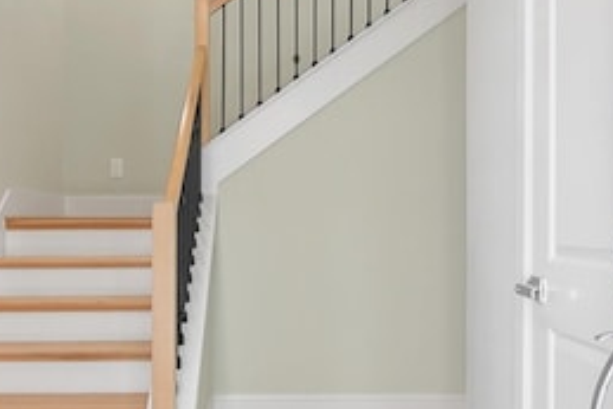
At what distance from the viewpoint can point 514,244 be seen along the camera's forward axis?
2.42 meters

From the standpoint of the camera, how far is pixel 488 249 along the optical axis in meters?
2.75

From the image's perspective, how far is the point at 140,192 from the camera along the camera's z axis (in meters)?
5.49

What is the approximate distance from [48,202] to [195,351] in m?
2.13

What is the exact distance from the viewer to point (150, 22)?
18.0 ft

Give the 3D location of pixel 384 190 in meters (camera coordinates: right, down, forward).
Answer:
(0.38, -0.07, 4.11)

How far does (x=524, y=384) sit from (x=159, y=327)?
1205 millimetres

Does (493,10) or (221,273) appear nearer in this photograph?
(493,10)

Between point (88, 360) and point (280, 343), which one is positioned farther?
point (280, 343)

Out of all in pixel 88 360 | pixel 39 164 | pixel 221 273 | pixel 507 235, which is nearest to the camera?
pixel 507 235

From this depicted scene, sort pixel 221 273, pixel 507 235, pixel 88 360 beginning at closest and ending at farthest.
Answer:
pixel 507 235 → pixel 88 360 → pixel 221 273

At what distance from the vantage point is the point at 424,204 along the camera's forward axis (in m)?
4.12

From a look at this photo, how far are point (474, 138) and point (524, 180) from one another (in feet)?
2.04

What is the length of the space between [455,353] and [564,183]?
7.17ft

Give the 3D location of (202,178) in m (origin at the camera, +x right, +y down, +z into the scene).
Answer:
(-0.52, -0.13, 4.01)

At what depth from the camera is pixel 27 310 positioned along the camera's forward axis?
3554 millimetres

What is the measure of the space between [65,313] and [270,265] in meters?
1.05

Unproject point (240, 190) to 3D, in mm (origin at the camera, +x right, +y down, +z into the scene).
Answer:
(-338, -70, 4071)

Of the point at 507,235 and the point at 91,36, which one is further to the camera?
the point at 91,36

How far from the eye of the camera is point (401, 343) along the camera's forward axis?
13.5 feet

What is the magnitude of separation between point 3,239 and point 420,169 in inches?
84.3

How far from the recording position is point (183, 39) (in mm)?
5527

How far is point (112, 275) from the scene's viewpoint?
3.85 metres
